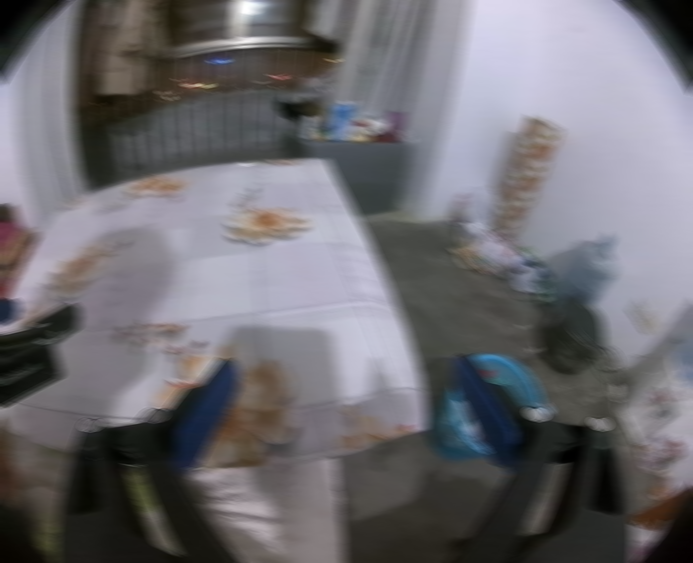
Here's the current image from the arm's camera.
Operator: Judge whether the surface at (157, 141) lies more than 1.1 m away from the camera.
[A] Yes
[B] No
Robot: [A]
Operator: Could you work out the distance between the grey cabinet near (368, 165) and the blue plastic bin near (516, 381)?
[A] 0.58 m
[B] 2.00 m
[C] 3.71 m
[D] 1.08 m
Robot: [D]
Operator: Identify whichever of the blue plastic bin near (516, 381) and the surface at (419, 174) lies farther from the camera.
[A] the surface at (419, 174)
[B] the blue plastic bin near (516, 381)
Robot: [A]
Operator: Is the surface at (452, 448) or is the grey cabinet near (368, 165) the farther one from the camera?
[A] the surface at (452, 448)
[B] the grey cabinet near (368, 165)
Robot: [B]
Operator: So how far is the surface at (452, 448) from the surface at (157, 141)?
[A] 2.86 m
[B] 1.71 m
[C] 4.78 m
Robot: [A]
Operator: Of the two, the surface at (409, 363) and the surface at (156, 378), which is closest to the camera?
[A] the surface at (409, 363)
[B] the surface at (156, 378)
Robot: [B]
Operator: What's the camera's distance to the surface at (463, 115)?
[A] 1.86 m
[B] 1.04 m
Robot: [B]
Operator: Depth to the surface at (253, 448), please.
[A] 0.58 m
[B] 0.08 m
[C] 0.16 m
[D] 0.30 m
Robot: [C]
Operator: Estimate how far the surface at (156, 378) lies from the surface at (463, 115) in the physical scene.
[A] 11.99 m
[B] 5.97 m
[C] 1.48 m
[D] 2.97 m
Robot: [C]
